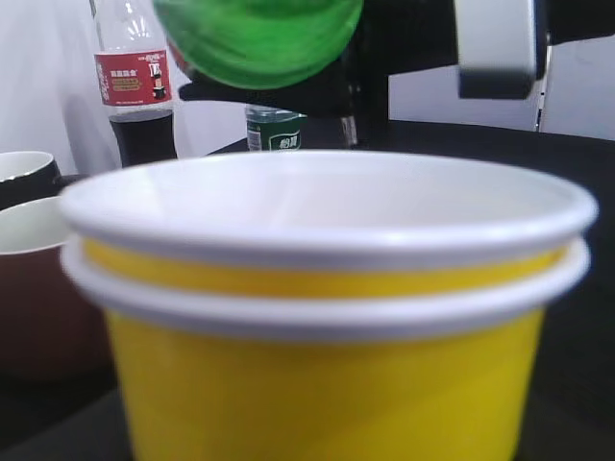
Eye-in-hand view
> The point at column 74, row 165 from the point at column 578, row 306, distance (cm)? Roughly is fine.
45 cm
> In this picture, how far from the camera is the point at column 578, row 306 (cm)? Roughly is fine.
28 cm
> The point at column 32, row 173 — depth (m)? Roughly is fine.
0.35 m
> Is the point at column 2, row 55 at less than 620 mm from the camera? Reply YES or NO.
YES
